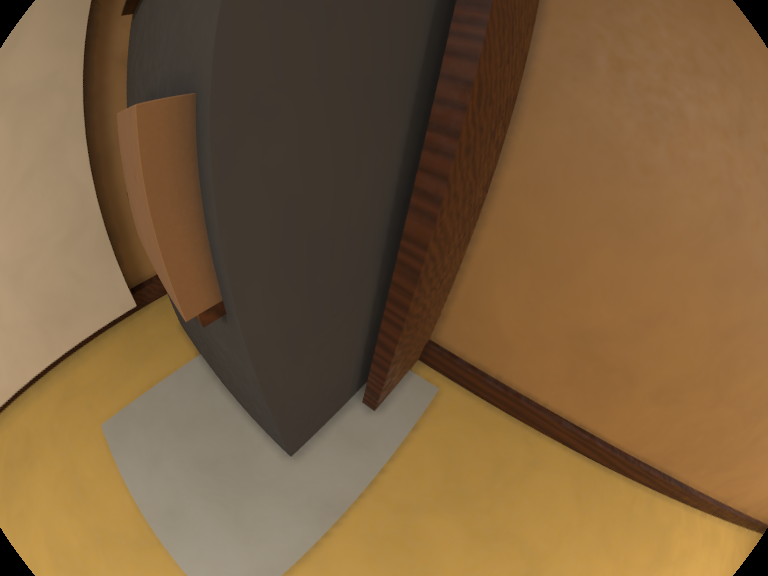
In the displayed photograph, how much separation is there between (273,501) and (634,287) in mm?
1508

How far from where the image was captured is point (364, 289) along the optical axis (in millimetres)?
723

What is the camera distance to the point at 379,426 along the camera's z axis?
106.9 centimetres

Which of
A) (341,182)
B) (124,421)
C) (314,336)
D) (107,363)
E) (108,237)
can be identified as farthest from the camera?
(107,363)

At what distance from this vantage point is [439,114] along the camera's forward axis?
1.456 ft

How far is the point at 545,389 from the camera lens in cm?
107.0

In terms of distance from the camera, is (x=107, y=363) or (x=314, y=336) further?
(x=107, y=363)

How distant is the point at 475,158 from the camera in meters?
0.58

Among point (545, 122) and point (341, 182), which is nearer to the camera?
point (341, 182)

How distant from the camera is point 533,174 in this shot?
0.75m

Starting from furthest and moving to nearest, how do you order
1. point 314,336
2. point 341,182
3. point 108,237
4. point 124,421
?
1. point 108,237
2. point 124,421
3. point 314,336
4. point 341,182

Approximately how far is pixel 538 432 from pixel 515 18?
1.66 metres

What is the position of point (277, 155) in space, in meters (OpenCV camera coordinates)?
(-0.137, -0.170, 0.304)

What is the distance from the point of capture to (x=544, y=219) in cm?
79.7

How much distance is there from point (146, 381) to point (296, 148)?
1.40 meters

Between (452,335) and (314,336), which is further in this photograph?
(452,335)

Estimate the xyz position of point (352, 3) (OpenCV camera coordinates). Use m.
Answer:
(-0.043, -0.390, 0.225)

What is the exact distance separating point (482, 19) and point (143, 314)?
2017mm

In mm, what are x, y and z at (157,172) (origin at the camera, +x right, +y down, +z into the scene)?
(-260, -133, 217)

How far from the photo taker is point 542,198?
769mm

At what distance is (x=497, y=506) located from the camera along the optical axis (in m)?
0.83

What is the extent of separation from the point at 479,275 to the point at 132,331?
6.219 feet

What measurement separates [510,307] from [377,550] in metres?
1.08
